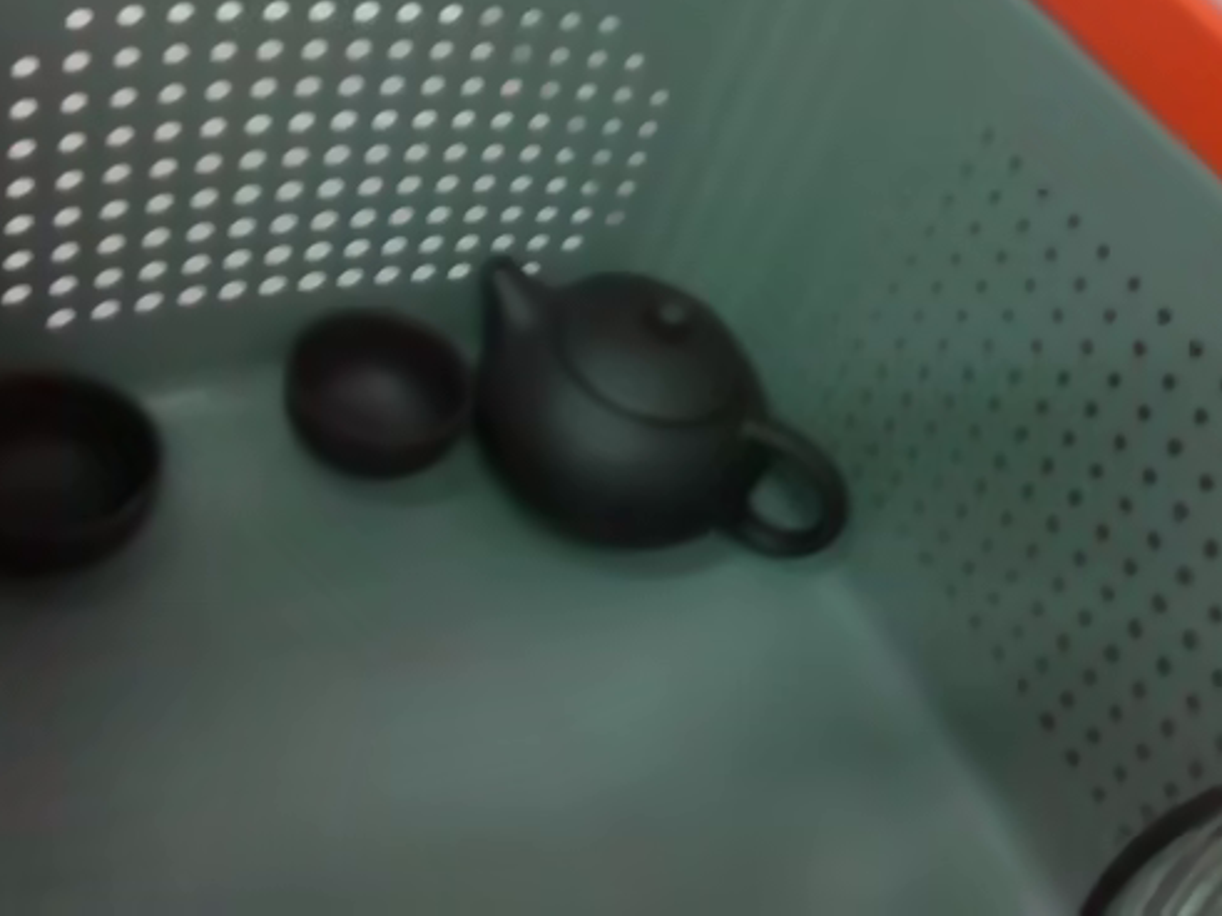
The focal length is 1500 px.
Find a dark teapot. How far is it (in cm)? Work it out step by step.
Position in the image: (625, 424)
Endpoints: (655, 546), (674, 290)
Span in the image = sqrt((674 - 655)^2 + (546 - 290)^2) = 257 px
Real span ≈ 7.0 cm
Distance from the camera = focal length * real span / span in the image = 1500 * 7.0 / 257 = 40.9 cm
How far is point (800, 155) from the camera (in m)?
0.421
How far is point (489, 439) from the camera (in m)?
0.409
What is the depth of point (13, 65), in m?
0.308
